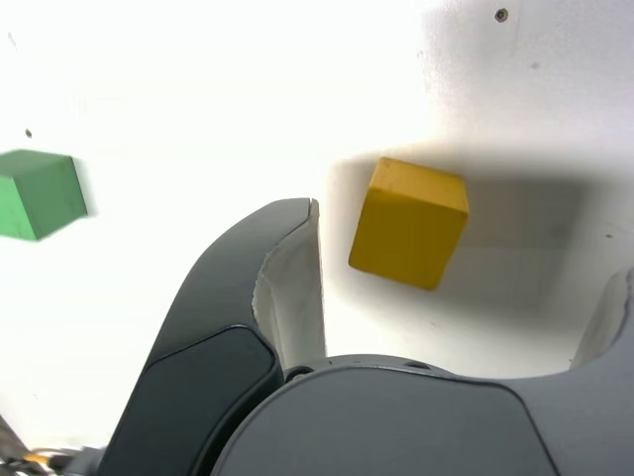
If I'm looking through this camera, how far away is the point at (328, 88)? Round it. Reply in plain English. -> It's roughly 18 cm from the lens.
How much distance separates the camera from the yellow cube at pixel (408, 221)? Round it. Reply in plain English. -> Estimated at 16 cm.
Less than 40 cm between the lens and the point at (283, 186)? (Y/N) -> Y
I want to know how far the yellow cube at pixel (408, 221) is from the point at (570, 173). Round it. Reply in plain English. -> It's about 8 cm.
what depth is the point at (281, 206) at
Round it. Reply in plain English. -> Depth: 11 cm.
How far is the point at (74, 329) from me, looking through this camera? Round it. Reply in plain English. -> Close to 32 cm.
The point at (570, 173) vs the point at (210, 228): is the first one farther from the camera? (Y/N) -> N
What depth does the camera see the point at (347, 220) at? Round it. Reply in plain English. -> Its depth is about 21 cm.
